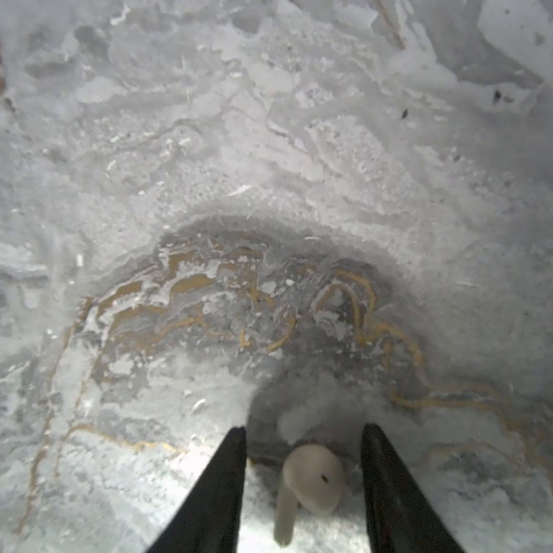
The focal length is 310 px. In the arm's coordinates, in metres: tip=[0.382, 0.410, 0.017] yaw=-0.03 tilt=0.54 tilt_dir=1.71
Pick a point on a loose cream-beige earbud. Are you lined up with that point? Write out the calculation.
Loose cream-beige earbud: pixel (313, 478)
Where the gripper would land: (300, 443)
Error right in the image ≈ 0.004 m
Error up in the image ≈ -0.008 m
Image right, in the arm's axes = (cos(yaw), sin(yaw)) = (cos(-0.03), sin(-0.03)) = (1.000, -0.030)
Image up, in the arm's axes = (-sin(yaw), cos(yaw)) = (0.030, 1.000)
Move = error right × image right + error up × image up = 0.004 × (1.000, -0.030) + (-0.008) × (0.030, 1.000) = (0.004, -0.008) m
Target = tip + move = (0.382, 0.410) + (0.004, -0.008) = (0.386, 0.402) m
Length of the move = √(0.004² + (-0.008)²) = 0.009 m
Lined up (within 0.02 m)? 0.009 < 0.02, so yes
